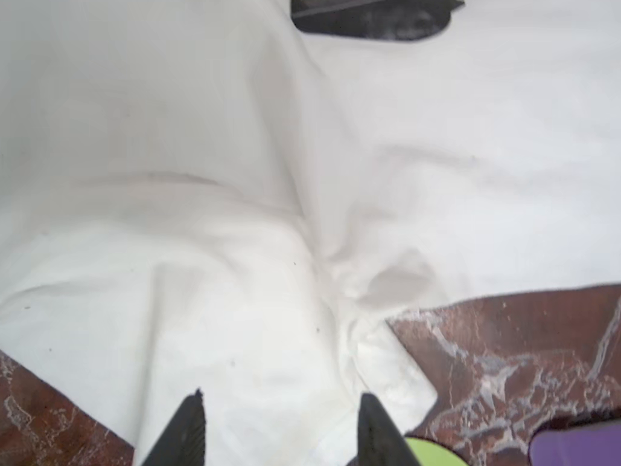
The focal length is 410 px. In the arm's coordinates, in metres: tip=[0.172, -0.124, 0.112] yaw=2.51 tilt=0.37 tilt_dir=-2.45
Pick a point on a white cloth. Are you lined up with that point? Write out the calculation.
White cloth: at (171, 188)
Going straight down, the gripper lands at: (255, 275)
Gap right in the image ≈ -0.039 m
Gap up in the image ≈ 0.041 m
Image right, in the arm's axes = (cos(yaw), sin(yaw)) = (cos(2.51), sin(2.51)) = (-0.807, 0.590)
Image up, in the arm's axes = (-sin(yaw), cos(yaw)) = (-0.590, -0.807)
Move = gap right × image right + gap up × image up = -0.039 × (-0.807, 0.590) + 0.041 × (-0.590, -0.807) = (0.007, -0.056) m
New position = tip + move = (0.172, -0.124) + (0.007, -0.056) = (0.179, -0.180) m
Distance to move = √(0.007² + (-0.056)²) = 0.056 m
Lined up (within 0.02 m)? 0.056 ≥ 0.02, so no
